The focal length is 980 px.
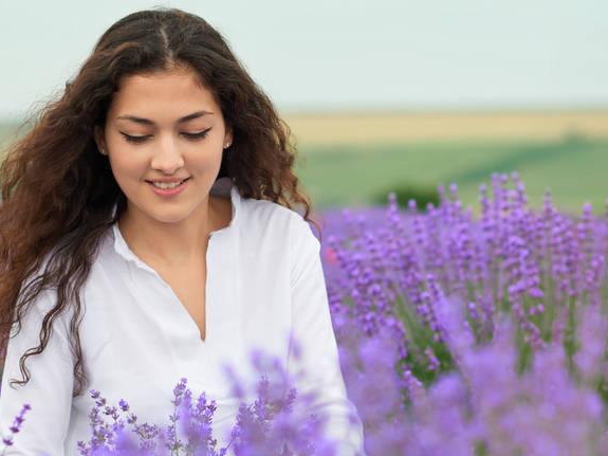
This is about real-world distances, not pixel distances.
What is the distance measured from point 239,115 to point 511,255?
40.4 inches

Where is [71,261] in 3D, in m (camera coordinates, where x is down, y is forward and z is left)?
(0.08, 2.30, 0.54)

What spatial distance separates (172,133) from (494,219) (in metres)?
1.27

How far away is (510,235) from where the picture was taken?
9.80ft

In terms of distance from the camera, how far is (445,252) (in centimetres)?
311

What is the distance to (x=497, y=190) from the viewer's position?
3.07 metres

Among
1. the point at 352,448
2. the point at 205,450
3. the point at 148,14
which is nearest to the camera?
the point at 205,450

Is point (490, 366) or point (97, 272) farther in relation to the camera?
point (97, 272)

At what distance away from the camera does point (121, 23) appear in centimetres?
236

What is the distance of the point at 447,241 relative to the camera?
9.97 feet

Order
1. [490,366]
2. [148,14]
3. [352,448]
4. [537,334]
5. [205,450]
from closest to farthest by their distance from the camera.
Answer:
[490,366] < [205,450] < [352,448] < [148,14] < [537,334]

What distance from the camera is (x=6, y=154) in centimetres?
260

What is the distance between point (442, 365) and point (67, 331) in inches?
47.2

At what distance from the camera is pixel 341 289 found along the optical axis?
127 inches

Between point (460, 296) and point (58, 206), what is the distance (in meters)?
1.23

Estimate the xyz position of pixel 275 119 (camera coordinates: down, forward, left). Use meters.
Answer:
(-0.29, 2.57, 0.07)

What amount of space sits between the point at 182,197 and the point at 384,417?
82 centimetres

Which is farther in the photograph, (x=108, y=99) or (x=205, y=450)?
(x=108, y=99)

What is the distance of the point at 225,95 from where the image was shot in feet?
7.63

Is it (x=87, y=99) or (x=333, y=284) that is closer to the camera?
(x=87, y=99)

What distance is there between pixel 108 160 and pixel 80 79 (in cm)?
28

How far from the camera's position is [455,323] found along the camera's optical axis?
148 centimetres

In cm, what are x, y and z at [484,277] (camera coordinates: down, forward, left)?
(17, 343, -63)
